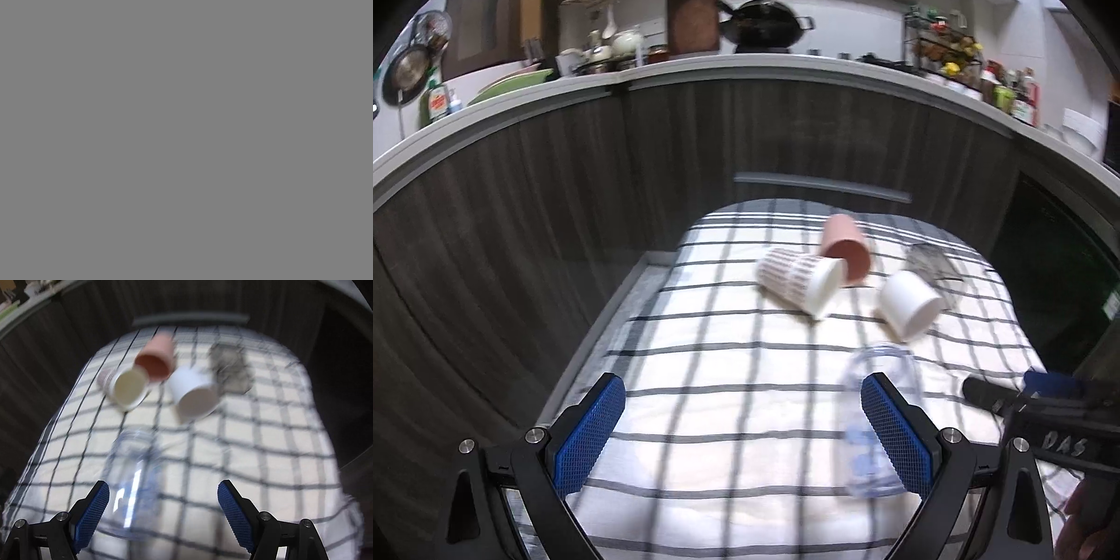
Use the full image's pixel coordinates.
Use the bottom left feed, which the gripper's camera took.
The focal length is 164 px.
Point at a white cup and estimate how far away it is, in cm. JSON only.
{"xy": [194, 390], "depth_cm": 20.3}
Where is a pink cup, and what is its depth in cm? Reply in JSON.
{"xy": [157, 360], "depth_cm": 27.4}
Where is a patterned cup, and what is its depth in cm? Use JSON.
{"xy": [129, 387], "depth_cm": 26.7}
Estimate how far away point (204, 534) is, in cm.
17.0
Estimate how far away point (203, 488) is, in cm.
19.9
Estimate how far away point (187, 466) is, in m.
0.22
